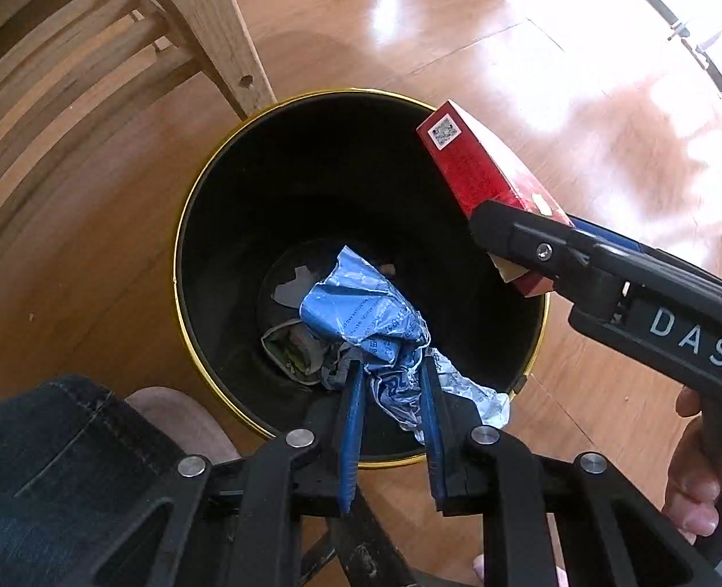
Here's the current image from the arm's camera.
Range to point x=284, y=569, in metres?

0.044 m

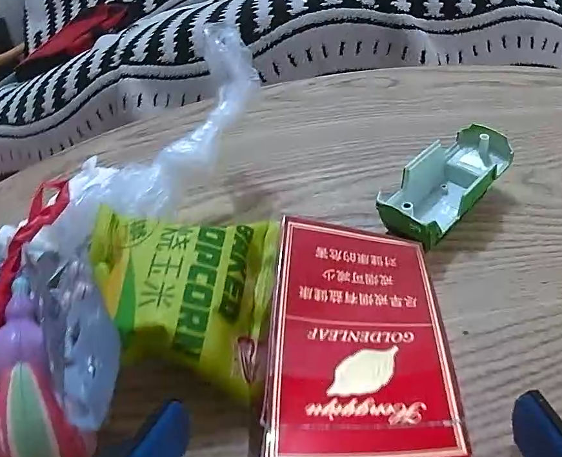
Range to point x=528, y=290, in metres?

0.140 m

